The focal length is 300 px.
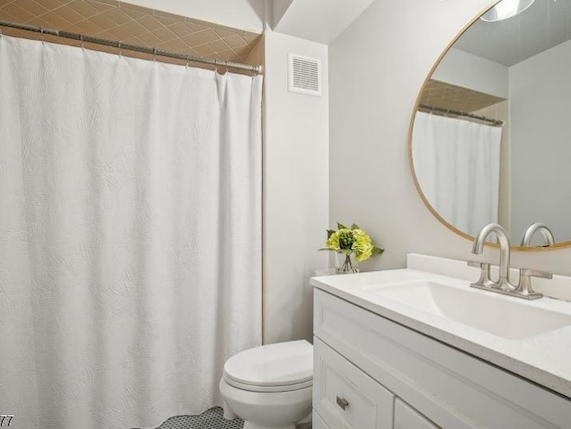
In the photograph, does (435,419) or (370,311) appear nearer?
(435,419)

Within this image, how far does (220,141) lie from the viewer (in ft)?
5.57

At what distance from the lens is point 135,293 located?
1523mm

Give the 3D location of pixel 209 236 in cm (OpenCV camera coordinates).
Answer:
(-42, 12, 165)

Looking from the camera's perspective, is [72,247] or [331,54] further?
[331,54]

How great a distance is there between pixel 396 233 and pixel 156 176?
47.8 inches

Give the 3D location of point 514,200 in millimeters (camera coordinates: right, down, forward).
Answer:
(716, -44, 964)

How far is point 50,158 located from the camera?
4.58 feet

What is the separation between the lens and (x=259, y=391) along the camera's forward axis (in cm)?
120

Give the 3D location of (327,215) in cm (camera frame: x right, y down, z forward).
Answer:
(26, 1, 191)

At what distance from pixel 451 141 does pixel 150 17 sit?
62.0 inches

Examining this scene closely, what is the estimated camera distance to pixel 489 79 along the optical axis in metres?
1.06

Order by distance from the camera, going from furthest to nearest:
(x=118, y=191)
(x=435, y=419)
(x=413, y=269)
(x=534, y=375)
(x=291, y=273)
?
(x=291, y=273) > (x=118, y=191) > (x=413, y=269) > (x=435, y=419) > (x=534, y=375)

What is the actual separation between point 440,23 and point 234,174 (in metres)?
1.13

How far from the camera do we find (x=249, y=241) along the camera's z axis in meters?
1.71

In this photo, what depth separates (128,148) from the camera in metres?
1.52

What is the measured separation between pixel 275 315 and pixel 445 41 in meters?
1.53

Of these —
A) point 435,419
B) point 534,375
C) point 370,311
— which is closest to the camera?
point 534,375

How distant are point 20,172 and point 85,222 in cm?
34

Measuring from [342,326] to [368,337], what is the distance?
122mm

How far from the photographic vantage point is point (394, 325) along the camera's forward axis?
28.0 inches

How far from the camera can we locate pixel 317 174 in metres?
1.88

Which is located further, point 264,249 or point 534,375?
point 264,249
